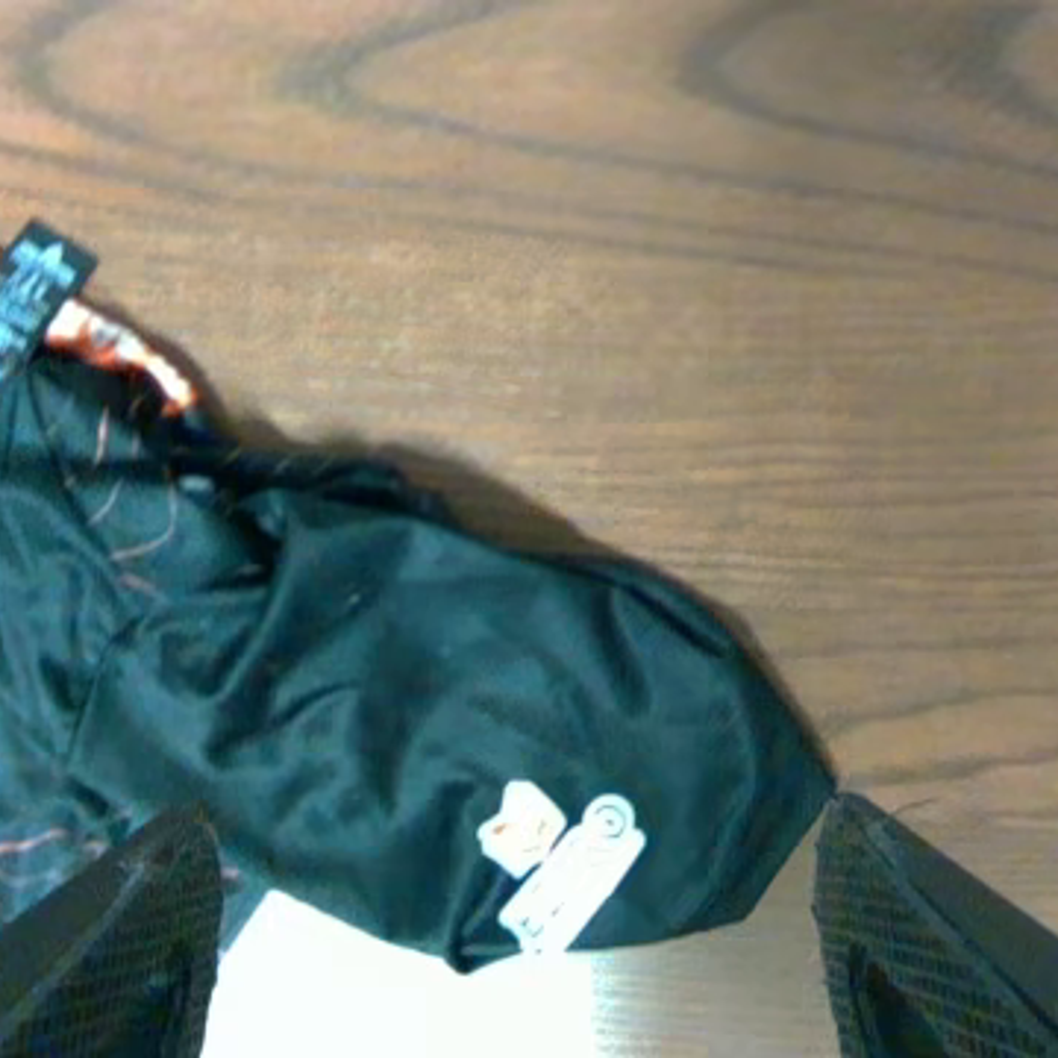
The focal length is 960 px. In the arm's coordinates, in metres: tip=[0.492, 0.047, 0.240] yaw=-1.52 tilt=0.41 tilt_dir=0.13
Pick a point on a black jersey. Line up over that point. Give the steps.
Black jersey: at (27, 627)
Spot straight below the gripper: (538, 615)
Error right in the image ≈ -0.180 m
Error up in the image ≈ -0.006 m
Image right, in the arm's axes = (cos(yaw), sin(yaw)) = (cos(-1.52), sin(-1.52)) = (0.051, -0.999)
Image up, in the arm's axes = (-sin(yaw), cos(yaw)) = (0.999, 0.051)
Move = error right · image right + error up · image up = -0.180 · (0.051, -0.999) + (-0.006) · (0.999, 0.051) = (-0.015, 0.180) m
Target = tip + move = (0.492, 0.047) + (-0.015, 0.180) = (0.477, 0.227) m
Length of the move = √((-0.015)² + 0.180²) = 0.181 m
Lined up before moving (within 0.02 m)? 0.181 ≥ 0.02, so no
